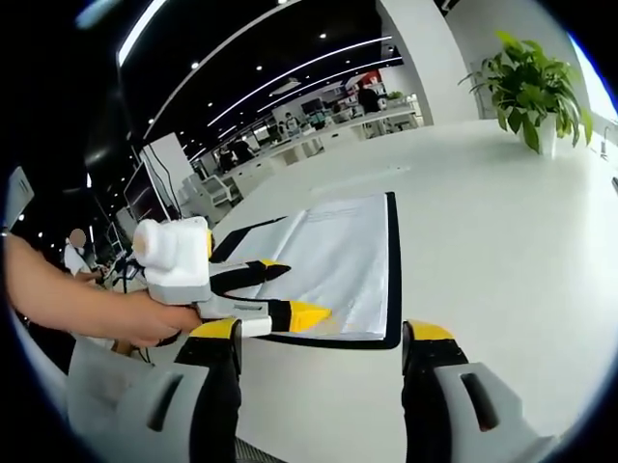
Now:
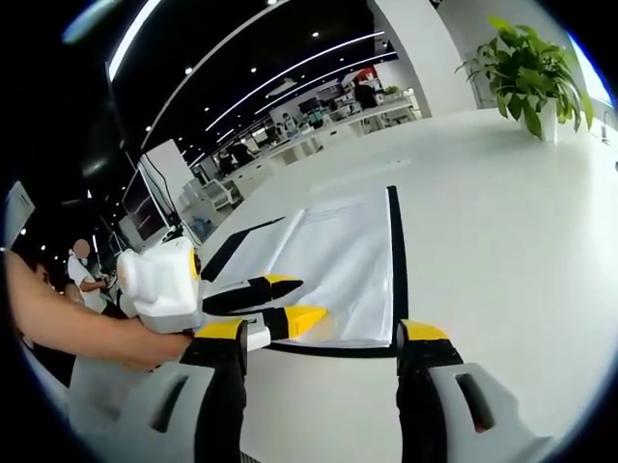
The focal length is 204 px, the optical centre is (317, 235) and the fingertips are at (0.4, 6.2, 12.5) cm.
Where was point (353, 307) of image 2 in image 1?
[352, 304]
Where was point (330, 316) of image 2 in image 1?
[331, 314]
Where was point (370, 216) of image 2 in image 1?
[369, 219]
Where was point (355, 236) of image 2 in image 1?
[354, 238]
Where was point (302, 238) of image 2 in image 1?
[303, 238]
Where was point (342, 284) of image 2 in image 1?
[341, 282]
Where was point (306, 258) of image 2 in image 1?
[307, 256]
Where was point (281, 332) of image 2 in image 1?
[282, 324]
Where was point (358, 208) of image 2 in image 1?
[358, 211]
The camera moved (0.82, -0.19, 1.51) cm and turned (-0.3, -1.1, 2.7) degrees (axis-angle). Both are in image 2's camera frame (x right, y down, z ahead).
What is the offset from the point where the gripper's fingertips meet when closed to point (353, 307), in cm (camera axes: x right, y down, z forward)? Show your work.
Same point in image 1: (352, 304)
Lens distortion: small
Without the rotation = (352, 304) rotated by (0.3, 1.1, -2.7) degrees = (359, 301)
Disparity in x = 359 - 353 = 6 px, too small to triangulate
Estimated depth ≈ 18.8 cm
Right of the camera ≈ 3.5 cm
Down from the camera ≈ 7.0 cm
From the fingertips = (right, down, depth) - fingertips = (3.5, 7.0, 18.8) - (0.4, 6.2, 12.5) = (3.1, 0.8, 6.3) cm
Is that point where the fingertips would close? no
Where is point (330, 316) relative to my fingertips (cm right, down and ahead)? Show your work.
Same point in image 1: (331, 314)
Lens distortion: small
Without the rotation = (331, 314) rotated by (0.3, 1.1, -2.7) degrees = (339, 312)
Disparity in x = 339 - 330 = 9 px, too small to triangulate
Estimated depth ≈ 19.4 cm
Right of the camera ≈ 1.4 cm
Down from the camera ≈ 8.2 cm
From the fingertips = (right, down, depth) - fingertips = (1.4, 8.2, 19.4) - (0.4, 6.2, 12.5) = (1.0, 2.0, 6.9) cm
Is that point where the fingertips would close? no
